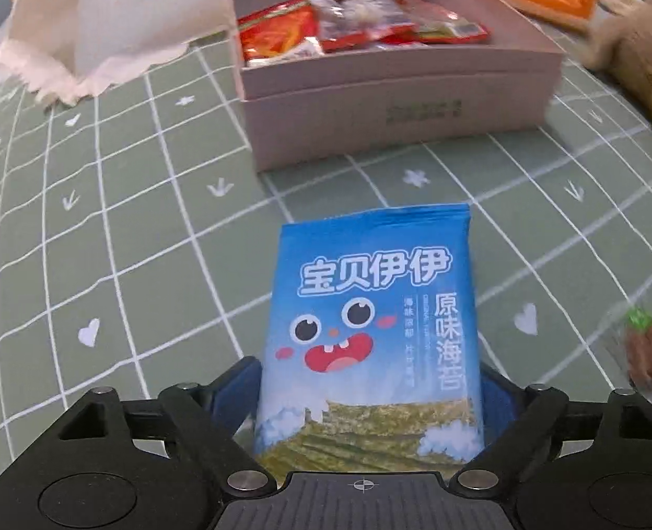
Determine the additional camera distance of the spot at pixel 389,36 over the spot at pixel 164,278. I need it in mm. Around 46 mm, I think.
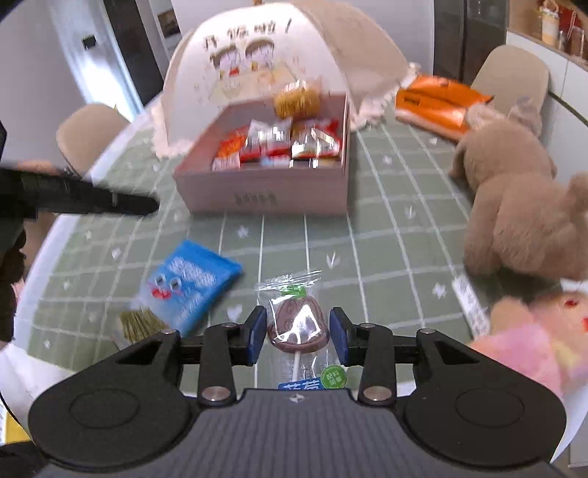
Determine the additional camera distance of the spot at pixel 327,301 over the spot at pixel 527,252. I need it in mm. Around 97 mm, I think.
